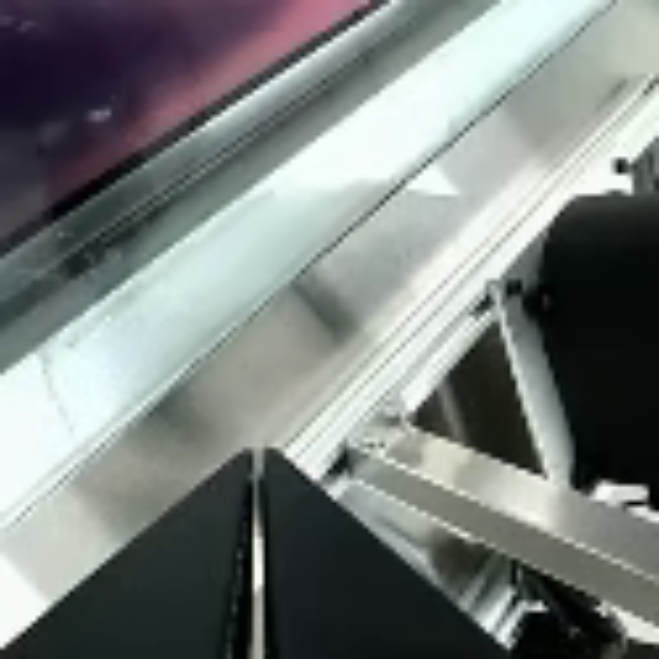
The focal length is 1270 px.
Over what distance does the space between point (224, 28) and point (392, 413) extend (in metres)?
0.158

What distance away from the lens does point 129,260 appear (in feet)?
1.348

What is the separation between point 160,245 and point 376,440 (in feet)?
0.370

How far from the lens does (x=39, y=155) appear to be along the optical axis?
0.379m

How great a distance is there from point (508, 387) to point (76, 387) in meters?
0.241

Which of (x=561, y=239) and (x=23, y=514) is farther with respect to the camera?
(x=561, y=239)

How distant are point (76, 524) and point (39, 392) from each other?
43 mm

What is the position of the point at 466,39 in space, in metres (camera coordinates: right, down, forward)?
(0.061, -0.129, 0.564)

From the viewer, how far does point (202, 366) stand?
1.428ft

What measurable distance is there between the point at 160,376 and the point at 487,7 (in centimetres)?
26.2

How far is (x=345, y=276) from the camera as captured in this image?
0.497 metres

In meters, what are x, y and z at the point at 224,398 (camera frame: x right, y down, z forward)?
(-0.037, 0.024, 0.441)

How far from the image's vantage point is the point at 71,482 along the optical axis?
0.386 meters

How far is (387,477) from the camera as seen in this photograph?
456 mm

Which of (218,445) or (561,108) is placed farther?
(561,108)

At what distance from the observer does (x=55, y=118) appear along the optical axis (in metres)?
0.384

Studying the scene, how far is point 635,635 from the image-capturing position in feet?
2.003

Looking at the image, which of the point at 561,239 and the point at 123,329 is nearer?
the point at 123,329

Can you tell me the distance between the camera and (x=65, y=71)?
0.386m

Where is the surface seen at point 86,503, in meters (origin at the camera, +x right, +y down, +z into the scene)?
(-0.075, 0.054, 0.390)

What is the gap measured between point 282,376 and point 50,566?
0.404ft
